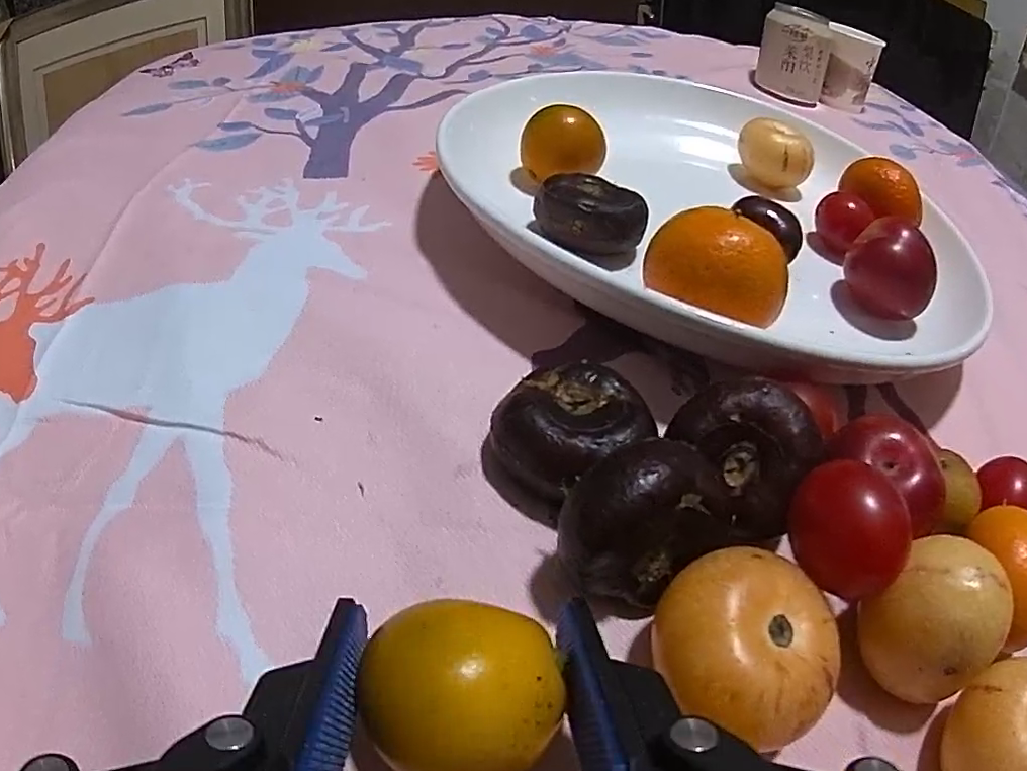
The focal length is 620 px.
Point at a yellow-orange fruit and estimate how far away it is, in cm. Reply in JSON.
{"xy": [462, 694], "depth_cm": 9.5}
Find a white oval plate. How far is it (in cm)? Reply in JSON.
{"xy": [670, 132], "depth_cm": 30.4}
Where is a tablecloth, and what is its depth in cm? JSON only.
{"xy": [144, 424], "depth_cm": 17.2}
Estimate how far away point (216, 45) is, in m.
0.52
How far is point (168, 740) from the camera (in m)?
0.11
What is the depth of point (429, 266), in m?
0.23
